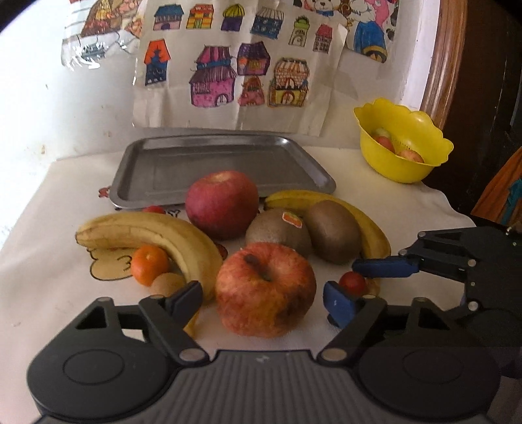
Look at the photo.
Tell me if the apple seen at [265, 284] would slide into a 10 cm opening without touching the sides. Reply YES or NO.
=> YES.
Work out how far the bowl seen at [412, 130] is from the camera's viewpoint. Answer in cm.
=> 46.1
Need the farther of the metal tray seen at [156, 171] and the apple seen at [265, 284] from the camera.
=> metal tray
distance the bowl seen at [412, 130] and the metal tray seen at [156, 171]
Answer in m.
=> 0.548
